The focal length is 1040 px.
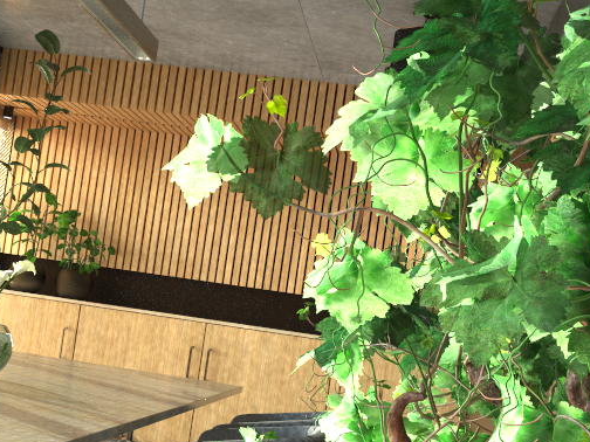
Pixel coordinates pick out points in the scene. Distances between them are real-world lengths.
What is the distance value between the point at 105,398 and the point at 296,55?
4.66 m

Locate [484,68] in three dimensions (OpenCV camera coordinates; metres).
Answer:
(0.15, -0.12, 0.82)

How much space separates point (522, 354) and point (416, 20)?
6127 millimetres

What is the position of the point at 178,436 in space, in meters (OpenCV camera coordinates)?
(-1.09, 2.02, 9.57)

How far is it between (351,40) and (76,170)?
3962 millimetres

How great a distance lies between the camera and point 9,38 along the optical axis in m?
9.21

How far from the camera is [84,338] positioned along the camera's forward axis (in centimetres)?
977

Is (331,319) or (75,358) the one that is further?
(75,358)

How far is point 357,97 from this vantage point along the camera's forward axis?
30.2 feet

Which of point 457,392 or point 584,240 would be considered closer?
point 584,240

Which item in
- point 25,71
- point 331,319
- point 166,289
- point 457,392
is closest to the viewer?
point 331,319

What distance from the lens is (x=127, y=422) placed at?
3651 mm

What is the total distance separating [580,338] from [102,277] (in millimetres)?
10069

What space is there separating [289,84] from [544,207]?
8.49 metres

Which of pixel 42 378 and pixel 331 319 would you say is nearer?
pixel 331 319

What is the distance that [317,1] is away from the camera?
23.0 feet

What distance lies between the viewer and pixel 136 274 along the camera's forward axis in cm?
1061

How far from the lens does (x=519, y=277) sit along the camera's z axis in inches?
27.2

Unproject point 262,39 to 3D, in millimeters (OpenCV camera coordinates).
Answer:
(-253, -1401, 8126)

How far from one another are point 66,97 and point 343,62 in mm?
2671

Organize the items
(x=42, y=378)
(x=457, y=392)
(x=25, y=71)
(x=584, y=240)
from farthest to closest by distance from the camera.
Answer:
(x=25, y=71) → (x=42, y=378) → (x=457, y=392) → (x=584, y=240)

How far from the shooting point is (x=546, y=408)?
102 centimetres

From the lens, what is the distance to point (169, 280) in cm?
1057
